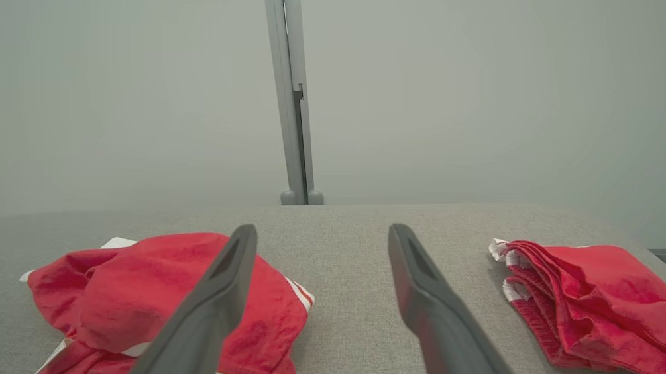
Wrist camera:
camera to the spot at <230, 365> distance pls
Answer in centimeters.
20.3 centimeters
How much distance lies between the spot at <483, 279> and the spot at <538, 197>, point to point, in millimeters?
593 millimeters
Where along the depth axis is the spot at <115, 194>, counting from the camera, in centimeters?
88.6 centimeters
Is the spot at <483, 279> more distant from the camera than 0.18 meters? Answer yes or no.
yes
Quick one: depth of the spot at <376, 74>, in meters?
0.715 meters
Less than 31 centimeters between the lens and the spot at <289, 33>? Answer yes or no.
no
